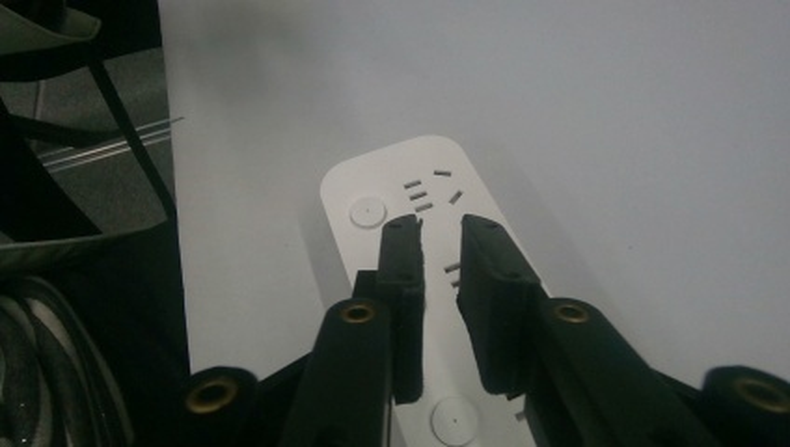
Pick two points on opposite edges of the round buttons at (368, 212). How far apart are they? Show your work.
Physical size ≈ 1.4 cm
Edge pixels: (357, 224), (381, 200)
Size in pixels = √((381 − 357)² + (224 − 200)²) = 34 px
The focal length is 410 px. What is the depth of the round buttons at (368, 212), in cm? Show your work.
Distance = focal length × physical size / size in pixels = 410 × 1.4 / 34 = 16.9 cm
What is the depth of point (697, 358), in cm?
16.5
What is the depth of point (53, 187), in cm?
37.3
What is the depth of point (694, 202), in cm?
20.2
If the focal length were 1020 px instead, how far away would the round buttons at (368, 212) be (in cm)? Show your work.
Distance = focal length × physical size / size in pixels = 1020 × 1.4 / 34 = 42.0 cm
